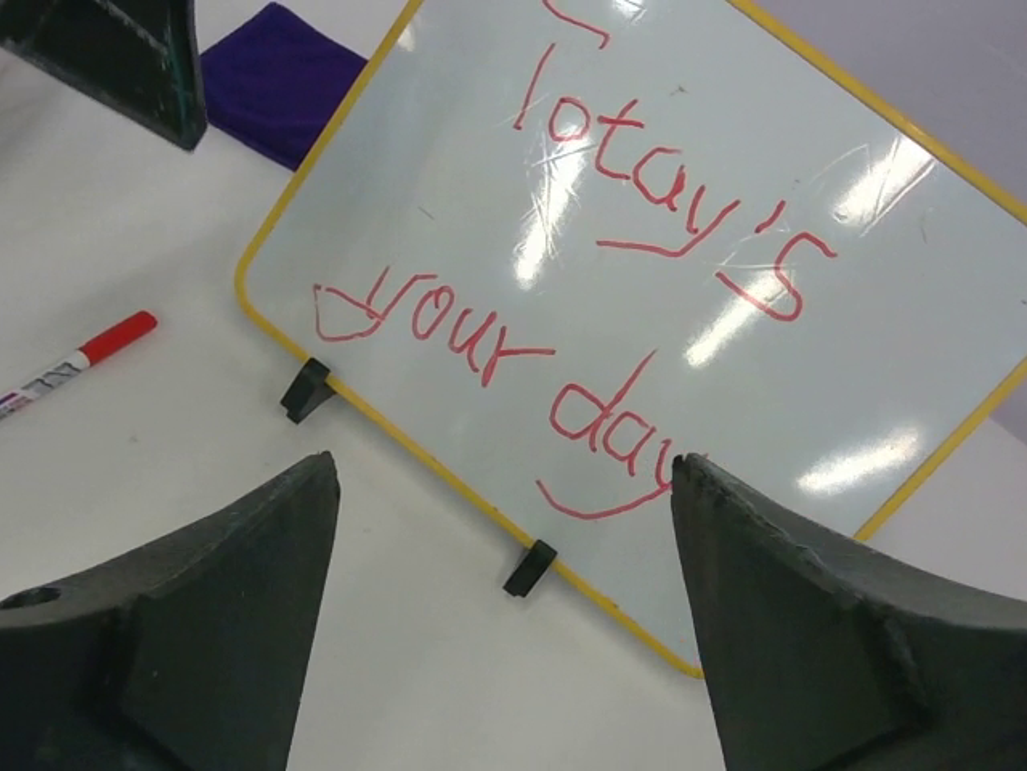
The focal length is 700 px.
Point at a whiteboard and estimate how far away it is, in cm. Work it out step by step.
Pixel: (625, 252)
Edges: (379, 54), (914, 488)
Span in the image = √((914 − 379)² + (488 − 54)²) = 689 px
Real span ≈ 34.5 cm
Distance = focal length × real span ÷ span in the image = 700 × 34.5 ÷ 689 = 35.1 cm
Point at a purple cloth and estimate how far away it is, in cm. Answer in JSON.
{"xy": [280, 73], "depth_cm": 53.2}
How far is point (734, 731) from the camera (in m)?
0.11
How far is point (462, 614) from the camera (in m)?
0.37
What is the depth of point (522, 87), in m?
0.35
